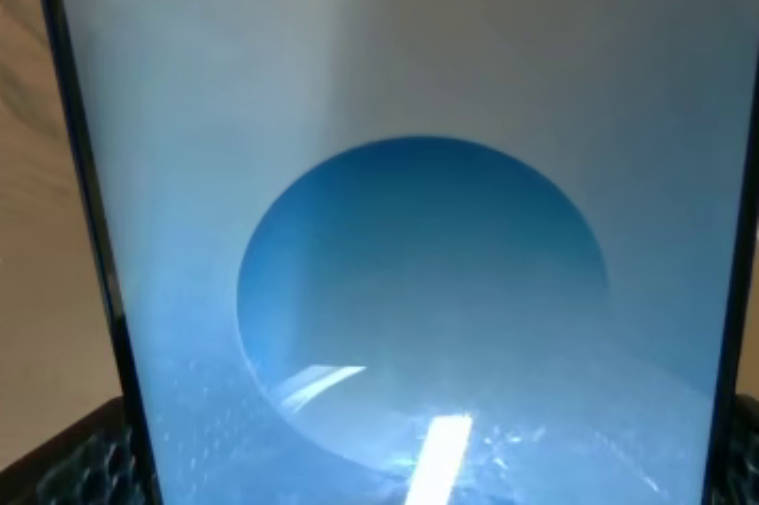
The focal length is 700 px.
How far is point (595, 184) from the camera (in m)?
0.075
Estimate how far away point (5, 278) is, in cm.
26.0
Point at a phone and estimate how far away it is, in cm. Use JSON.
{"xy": [418, 56], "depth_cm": 7.2}
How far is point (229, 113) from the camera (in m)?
0.075
